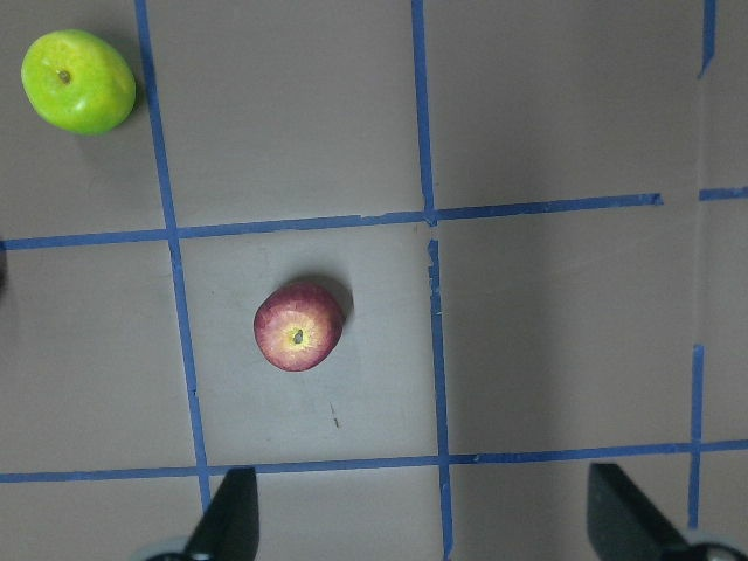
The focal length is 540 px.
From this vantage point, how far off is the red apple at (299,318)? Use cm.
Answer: It's 44.9 centimeters away.
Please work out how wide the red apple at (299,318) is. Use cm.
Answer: 7.7 centimeters, roughly.
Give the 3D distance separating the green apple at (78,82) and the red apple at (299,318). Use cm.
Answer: Estimated: 25.6 centimeters.
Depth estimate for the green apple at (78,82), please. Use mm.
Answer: Somewhere near 428 millimeters.
